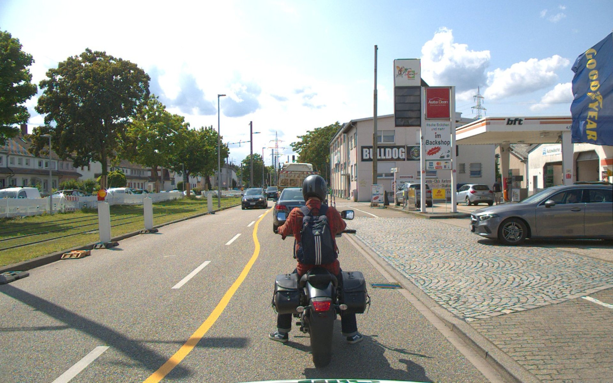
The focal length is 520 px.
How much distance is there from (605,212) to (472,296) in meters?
6.95

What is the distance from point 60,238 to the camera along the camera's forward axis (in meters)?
16.9

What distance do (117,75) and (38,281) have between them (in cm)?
3321

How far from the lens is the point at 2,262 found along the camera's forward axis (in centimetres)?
1096

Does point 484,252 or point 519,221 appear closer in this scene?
point 484,252

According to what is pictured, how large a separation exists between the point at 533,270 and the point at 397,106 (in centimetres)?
1757

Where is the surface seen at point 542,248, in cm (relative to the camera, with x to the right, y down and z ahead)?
(523, 129, 1166)

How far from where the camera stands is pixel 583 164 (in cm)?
4275

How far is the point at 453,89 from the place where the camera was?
25.6 m

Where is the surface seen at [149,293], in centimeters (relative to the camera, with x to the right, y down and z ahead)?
(-237, 147, 756)

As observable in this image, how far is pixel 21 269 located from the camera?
10.3 metres

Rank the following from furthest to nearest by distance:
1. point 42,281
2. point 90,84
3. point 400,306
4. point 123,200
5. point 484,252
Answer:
1. point 123,200
2. point 90,84
3. point 484,252
4. point 42,281
5. point 400,306

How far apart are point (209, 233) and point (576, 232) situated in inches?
432

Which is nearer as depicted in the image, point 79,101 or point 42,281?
point 42,281

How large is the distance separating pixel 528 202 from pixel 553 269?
3999mm

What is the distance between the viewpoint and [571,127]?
1696cm

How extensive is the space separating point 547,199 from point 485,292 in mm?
6243

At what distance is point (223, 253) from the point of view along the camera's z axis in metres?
12.1

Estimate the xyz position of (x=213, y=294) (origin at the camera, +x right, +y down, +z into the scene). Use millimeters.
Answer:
(-1434, 1467, 7512)

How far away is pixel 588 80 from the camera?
16.9 metres

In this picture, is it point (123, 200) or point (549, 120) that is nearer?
point (549, 120)

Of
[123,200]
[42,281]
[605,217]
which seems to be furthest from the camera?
[123,200]

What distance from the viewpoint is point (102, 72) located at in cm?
3963
